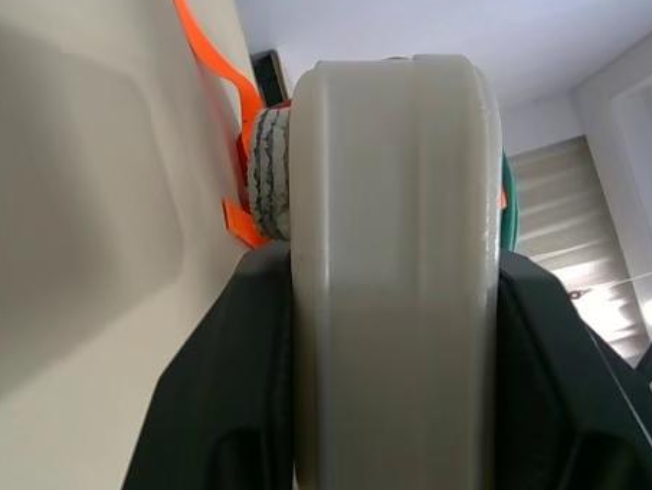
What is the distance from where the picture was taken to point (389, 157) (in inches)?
2.76

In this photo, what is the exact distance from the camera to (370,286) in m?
0.070

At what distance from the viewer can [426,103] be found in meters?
0.070

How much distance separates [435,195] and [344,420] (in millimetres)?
30

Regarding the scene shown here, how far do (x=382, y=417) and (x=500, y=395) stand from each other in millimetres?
15

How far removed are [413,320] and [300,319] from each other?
14 mm

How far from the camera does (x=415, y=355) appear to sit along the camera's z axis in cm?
7.0

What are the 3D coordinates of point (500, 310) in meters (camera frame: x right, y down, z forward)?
(0.022, 0.008, 0.072)

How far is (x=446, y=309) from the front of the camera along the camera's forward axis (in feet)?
0.228

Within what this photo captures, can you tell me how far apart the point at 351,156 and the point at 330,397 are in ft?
0.098

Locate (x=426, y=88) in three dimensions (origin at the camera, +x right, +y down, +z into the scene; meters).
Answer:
(0.013, -0.020, 0.070)

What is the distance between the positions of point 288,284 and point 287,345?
10 millimetres

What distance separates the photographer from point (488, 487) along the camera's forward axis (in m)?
0.071

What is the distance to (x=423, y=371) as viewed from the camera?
0.070 m

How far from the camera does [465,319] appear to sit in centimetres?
6.9

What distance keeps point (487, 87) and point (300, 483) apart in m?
0.056

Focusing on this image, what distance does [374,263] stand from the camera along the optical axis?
0.070 meters

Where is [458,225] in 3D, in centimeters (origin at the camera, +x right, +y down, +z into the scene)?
(1.6, -0.2, 6.9)
